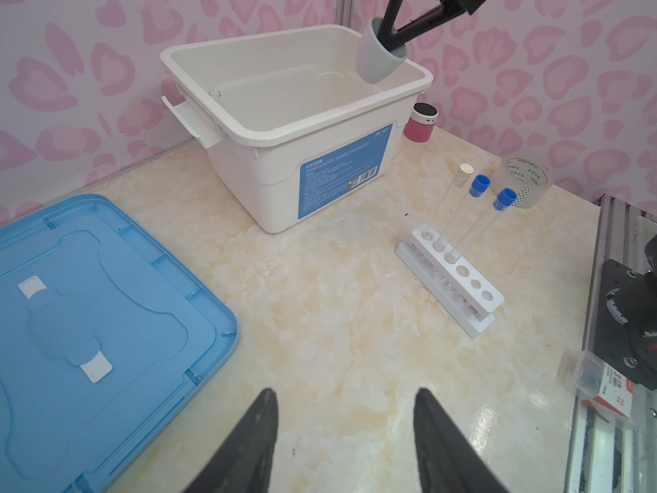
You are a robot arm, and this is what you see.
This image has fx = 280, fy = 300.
What's the camera depth reading for the white holed rack at (467, 290)? Round it. Answer in a sentence.
The camera is separated from the white holed rack at (467, 290) by 0.34 metres.
Compute the depth of the spot at (181, 475) in camera coordinates. Round it. Answer in a sentence.
The picture puts the spot at (181, 475) at a depth of 0.26 metres.
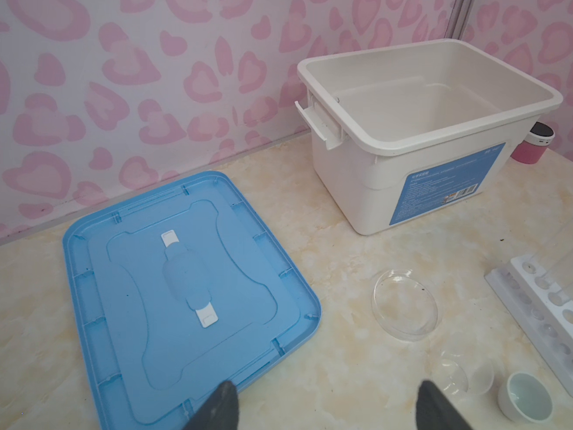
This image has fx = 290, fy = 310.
What's the camera depth reading for the white holed rack at (568, 322)? Round it. Answer in a sentence.
The camera is separated from the white holed rack at (568, 322) by 0.29 metres.
Compute the depth of the tiny pale cup at (526, 396) in camera coordinates. Round it. Answer in a sentence.
The picture puts the tiny pale cup at (526, 396) at a depth of 0.27 metres.
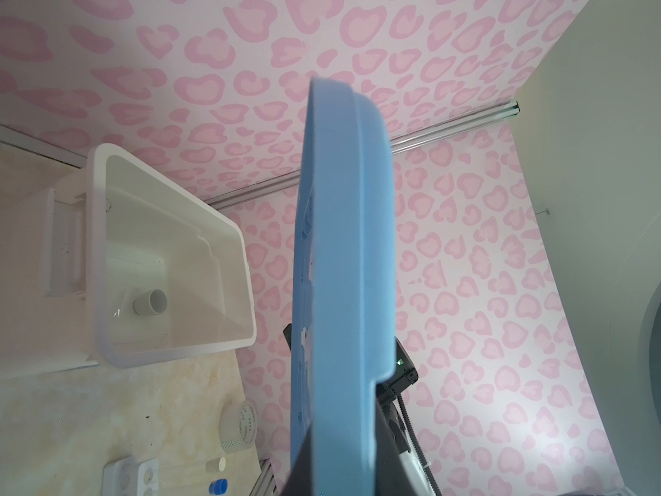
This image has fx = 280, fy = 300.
What's the camera depth reading for the open white bin at (96, 257)? Round it. Answer in a sentence.
The camera is separated from the open white bin at (96, 257) by 0.28 metres.
Compute the depth of the spot at (146, 39) in camera coordinates. Round it. Answer in a sentence.
The picture puts the spot at (146, 39) at a depth of 0.35 metres.
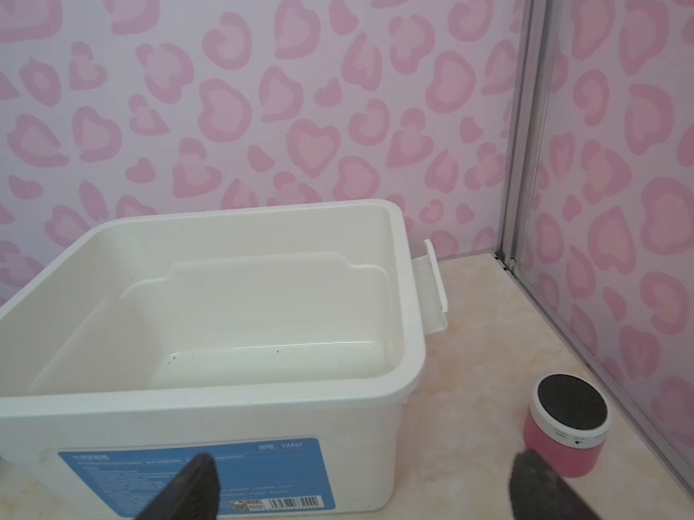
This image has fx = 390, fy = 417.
What's the camera depth reading for the pink black-topped can at (566, 423)? Round it. Answer in a sentence.
The camera is separated from the pink black-topped can at (566, 423) by 0.31 metres.
Compute the depth of the spot at (373, 275) in camera coordinates. Round it. Answer in a sentence.
The picture puts the spot at (373, 275) at a depth of 0.43 metres.
